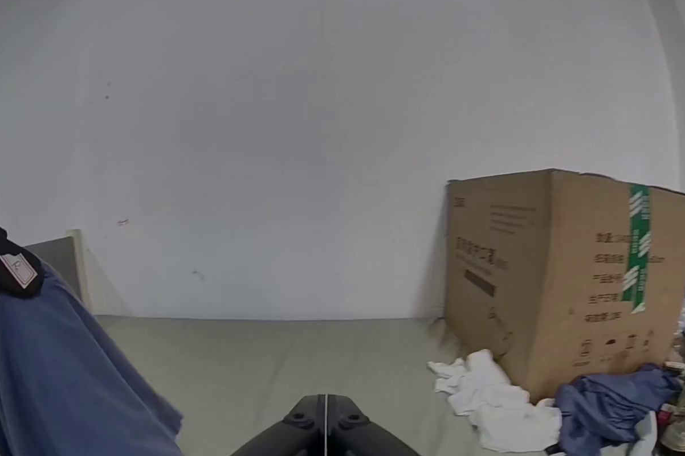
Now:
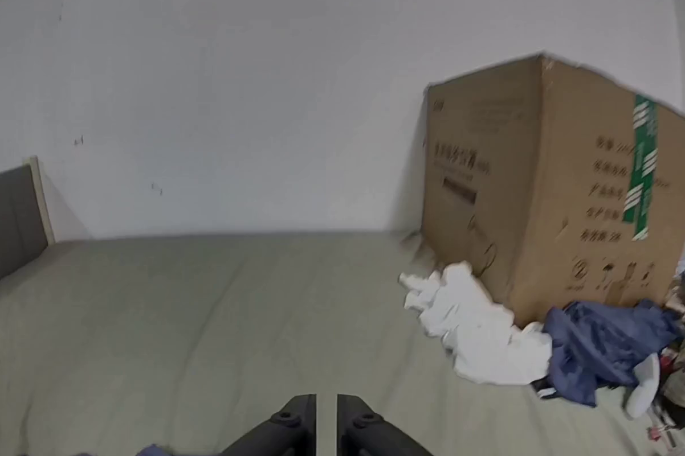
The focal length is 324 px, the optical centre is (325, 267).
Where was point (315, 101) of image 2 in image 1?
[347, 198]
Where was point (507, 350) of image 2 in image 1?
[524, 423]
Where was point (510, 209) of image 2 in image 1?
[524, 303]
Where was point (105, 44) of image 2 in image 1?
[151, 129]
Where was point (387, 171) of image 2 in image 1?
[412, 262]
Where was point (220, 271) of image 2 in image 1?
[265, 356]
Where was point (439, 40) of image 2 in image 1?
[457, 138]
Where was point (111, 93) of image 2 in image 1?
[156, 178]
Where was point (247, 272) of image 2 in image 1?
[290, 359]
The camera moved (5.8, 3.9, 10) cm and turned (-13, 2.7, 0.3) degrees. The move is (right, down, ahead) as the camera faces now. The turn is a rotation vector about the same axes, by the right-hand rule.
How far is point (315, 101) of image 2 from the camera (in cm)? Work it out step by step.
Same point in image 1: (347, 198)
Lens distortion: too large to triangulate
Depth by eye ≈ 92.9 cm
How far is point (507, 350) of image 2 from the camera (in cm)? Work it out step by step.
Same point in image 1: (524, 423)
Lens distortion: too large to triangulate
Depth by eye ≈ 44.6 cm
